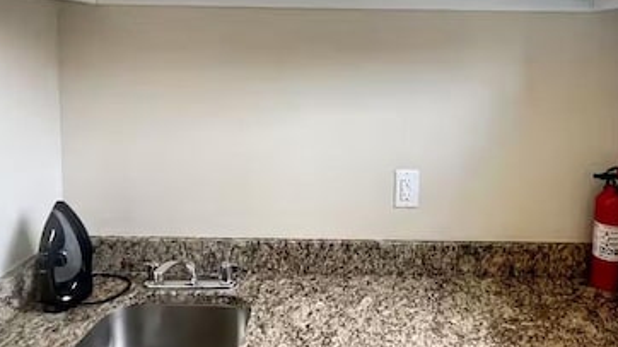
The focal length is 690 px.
Question: depth of the red fire extinguisher
I need it in cm. Answer in a sentence.
Answer: The distance between the camera and the red fire extinguisher comes out to 183 cm.

Question: Could you work out the distance between the red fire extinguisher near (610, 229) and the black clothes iron near (64, 260), in cm? Answer in a sentence.
Answer: The direct distance between the red fire extinguisher near (610, 229) and the black clothes iron near (64, 260) works out to 141 cm.

Question: Work out how far the black clothes iron is from the camera's viewpoint. I need it in cm. Answer in a sentence.
Answer: Relative to the camera, the black clothes iron sits at a depth of 172 cm.

Question: The spot at (373, 204) — depth, in cm? Answer in a sentence.
Answer: The z-distance from the camera to the spot at (373, 204) is 194 cm.

Question: Quick check: how far is the spot at (301, 224) from the spot at (373, 204), in cm? Answer in a sentence.
Answer: In the real scene, the spot at (301, 224) and the spot at (373, 204) are separated by 21 cm, point to point.

Question: distance camera the spot at (301, 224)
I need it in cm. Answer in a sentence.
Answer: The spot at (301, 224) has a depth from the camera of 195 cm.

